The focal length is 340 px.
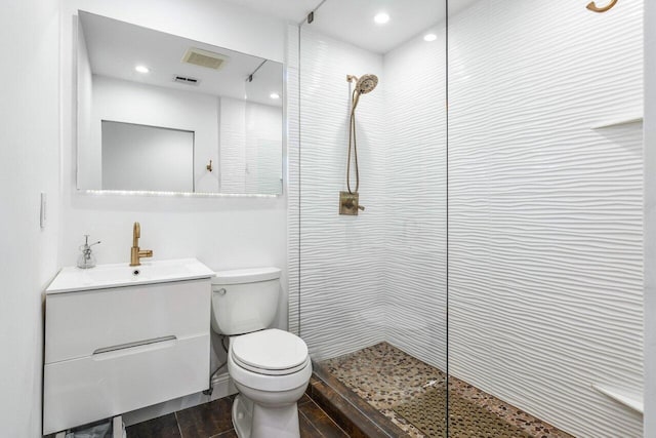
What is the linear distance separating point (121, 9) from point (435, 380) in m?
2.46

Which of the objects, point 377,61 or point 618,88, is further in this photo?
point 377,61

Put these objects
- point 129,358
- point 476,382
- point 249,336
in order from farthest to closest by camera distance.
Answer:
point 476,382 > point 249,336 > point 129,358

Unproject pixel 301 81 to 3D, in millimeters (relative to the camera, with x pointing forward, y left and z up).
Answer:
(2242, 174, 914)

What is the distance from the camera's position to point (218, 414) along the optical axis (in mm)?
1853

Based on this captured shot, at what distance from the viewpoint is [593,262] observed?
1594 millimetres

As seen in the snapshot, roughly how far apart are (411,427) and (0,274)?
1696 millimetres

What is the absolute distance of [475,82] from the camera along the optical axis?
80.3 inches

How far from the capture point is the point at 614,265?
5.01 ft

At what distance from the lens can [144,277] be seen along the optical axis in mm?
1564

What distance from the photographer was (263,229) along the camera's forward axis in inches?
86.4

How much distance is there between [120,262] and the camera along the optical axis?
1773 mm

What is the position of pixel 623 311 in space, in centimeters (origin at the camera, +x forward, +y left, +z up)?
(150, -132, -41)

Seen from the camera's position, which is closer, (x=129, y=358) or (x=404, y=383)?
(x=129, y=358)

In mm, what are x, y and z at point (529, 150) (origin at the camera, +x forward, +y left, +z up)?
(1836, -1097, 374)

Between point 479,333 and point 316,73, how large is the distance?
6.31 feet

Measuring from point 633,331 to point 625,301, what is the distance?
130mm

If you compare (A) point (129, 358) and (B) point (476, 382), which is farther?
(B) point (476, 382)

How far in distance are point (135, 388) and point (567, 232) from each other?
213cm

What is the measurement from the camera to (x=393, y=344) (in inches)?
74.7

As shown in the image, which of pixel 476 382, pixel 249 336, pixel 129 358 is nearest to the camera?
pixel 129 358

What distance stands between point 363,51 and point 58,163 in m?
1.70

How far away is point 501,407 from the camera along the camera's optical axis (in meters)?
1.89
